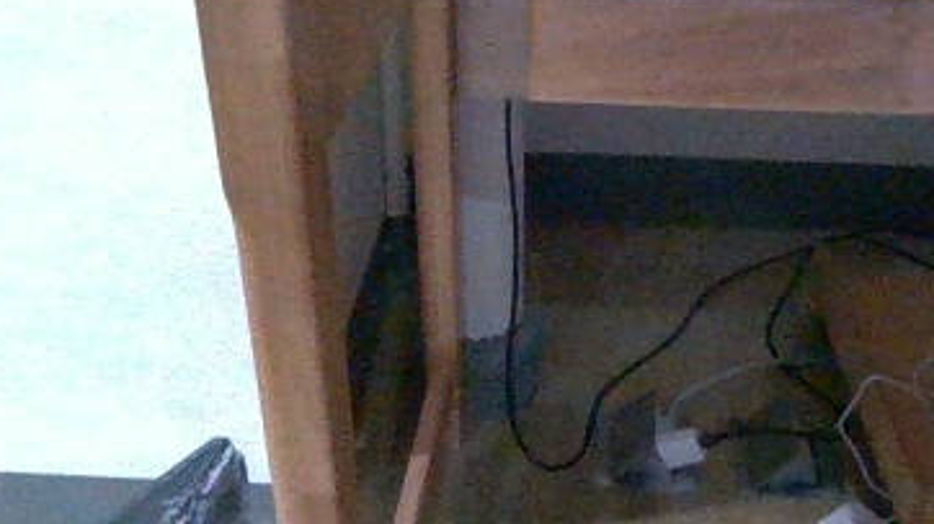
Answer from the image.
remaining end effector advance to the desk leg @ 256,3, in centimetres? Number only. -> 31.9
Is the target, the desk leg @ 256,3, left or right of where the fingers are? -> left
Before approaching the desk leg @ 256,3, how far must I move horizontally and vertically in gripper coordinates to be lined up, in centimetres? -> 12.6 to the left and 4.0 down
